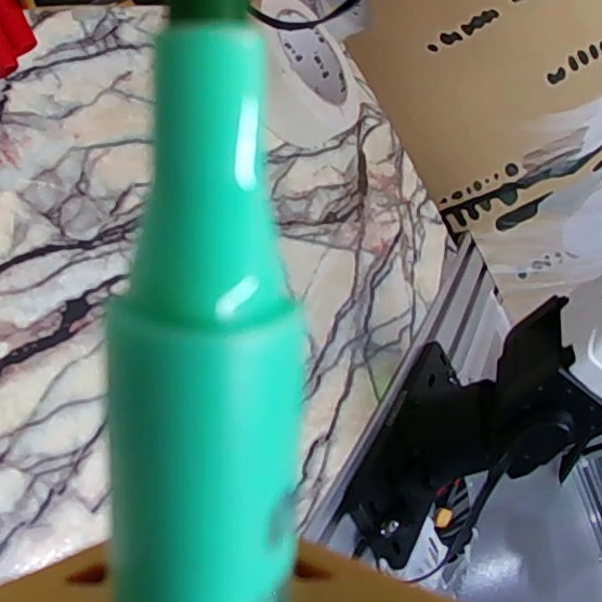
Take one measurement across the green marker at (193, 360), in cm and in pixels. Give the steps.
Physical span: about 1.3 cm
Endpoints: (108, 360), (303, 360)
Span in pixels = 303 - 108 = 195 px
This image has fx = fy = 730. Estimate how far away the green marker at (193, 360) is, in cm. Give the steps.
Distance from the camera = focal length * physical span / span in pixels = 730 * 1.3 / 195 = 4.9 cm
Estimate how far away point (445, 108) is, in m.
0.699
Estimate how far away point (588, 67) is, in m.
0.614
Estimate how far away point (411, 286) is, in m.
0.571
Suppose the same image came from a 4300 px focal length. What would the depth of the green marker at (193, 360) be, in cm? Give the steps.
Distance from the camera = focal length * physical span / span in pixels = 4300 * 1.3 / 195 = 28.7 cm
